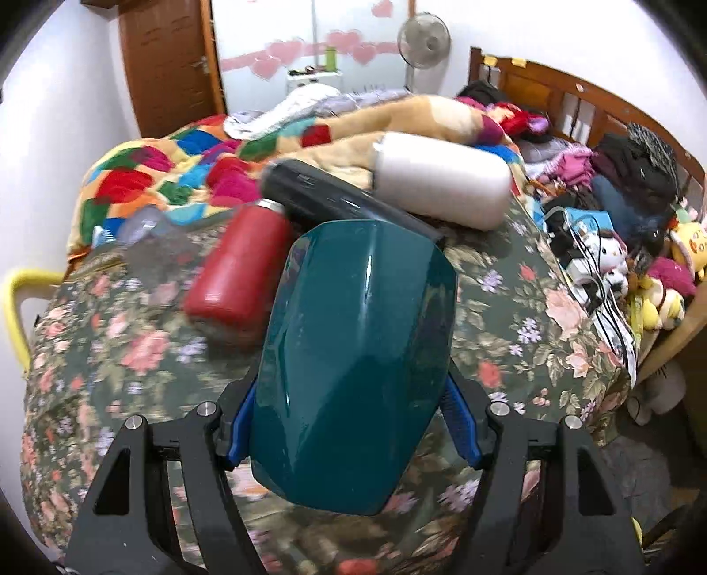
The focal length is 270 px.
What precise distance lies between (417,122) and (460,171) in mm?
442

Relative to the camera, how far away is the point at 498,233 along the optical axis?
27.2cm

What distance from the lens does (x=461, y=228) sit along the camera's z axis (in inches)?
10.89

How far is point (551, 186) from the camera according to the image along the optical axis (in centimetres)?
74.3

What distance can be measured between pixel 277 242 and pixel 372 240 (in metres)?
0.138

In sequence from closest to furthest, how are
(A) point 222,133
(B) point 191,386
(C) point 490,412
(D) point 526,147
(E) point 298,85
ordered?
(C) point 490,412 → (B) point 191,386 → (A) point 222,133 → (D) point 526,147 → (E) point 298,85

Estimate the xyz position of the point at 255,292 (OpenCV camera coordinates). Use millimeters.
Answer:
(-68, 5, 177)

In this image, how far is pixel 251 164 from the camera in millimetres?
586

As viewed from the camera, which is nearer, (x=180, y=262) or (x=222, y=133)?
(x=180, y=262)

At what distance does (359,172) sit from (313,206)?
1.204 feet

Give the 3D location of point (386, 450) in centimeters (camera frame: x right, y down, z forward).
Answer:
(0.9, 4.9, 7.0)

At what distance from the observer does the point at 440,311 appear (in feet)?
0.296

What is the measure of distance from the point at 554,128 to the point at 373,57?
4.741 ft

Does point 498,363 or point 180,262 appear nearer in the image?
point 498,363

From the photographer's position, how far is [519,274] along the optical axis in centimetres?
23.5

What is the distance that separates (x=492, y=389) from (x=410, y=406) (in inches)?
5.10

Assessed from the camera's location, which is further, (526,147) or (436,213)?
(526,147)

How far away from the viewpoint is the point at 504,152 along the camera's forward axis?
1.905 feet

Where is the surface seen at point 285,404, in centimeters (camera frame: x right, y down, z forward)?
(-2.0, 3.5, 7.4)

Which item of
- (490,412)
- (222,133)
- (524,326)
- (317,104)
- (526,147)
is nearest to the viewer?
(490,412)

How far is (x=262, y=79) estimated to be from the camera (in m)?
1.447

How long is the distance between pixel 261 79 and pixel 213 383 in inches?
81.49

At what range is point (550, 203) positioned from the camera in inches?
24.46
